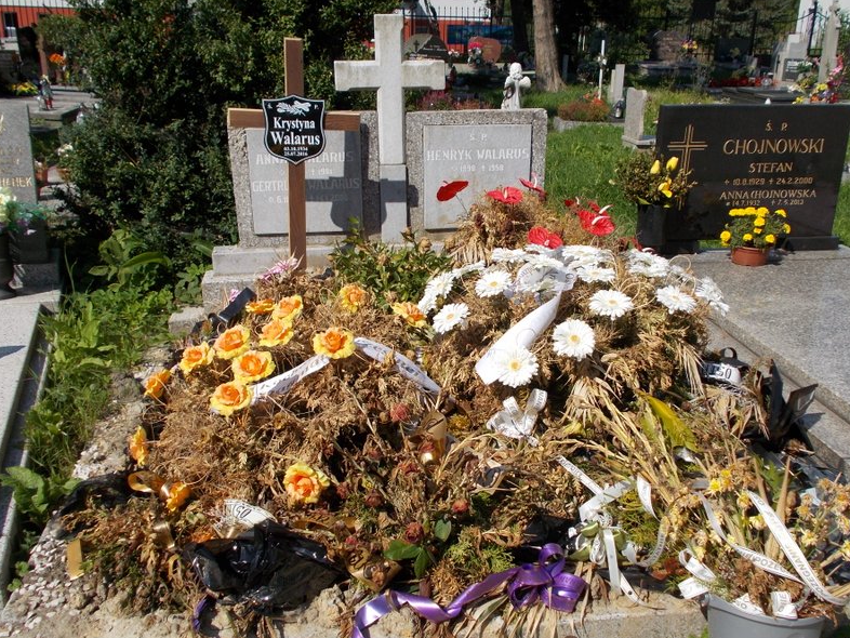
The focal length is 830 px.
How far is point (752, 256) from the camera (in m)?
3.894
